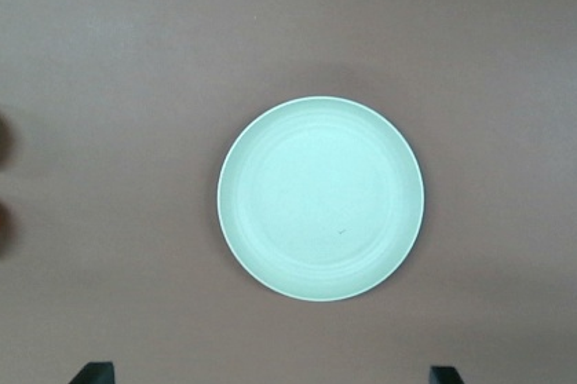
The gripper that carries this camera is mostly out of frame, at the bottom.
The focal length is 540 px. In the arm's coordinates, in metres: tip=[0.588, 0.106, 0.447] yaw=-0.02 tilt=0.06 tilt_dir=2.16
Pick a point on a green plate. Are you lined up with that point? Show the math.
Green plate: pixel (318, 192)
Where the gripper would land: (313, 212)
Gap right in the image ≈ 0.007 m
Gap up in the image ≈ 0.023 m
Image right, in the arm's axes = (cos(yaw), sin(yaw)) = (cos(-0.02), sin(-0.02)) = (1.000, -0.020)
Image up, in the arm's axes = (-sin(yaw), cos(yaw)) = (0.020, 1.000)
Move = gap right × image right + gap up × image up = 0.007 × (1.000, -0.020) + 0.023 × (0.020, 1.000) = (0.007, 0.023) m
New position = tip + move = (0.588, 0.106) + (0.007, 0.023) = (0.595, 0.129) m
Distance to move = √(0.007² + 0.023²) = 0.024 m
Lined up (within 0.02 m)? 0.024 ≥ 0.02, so no
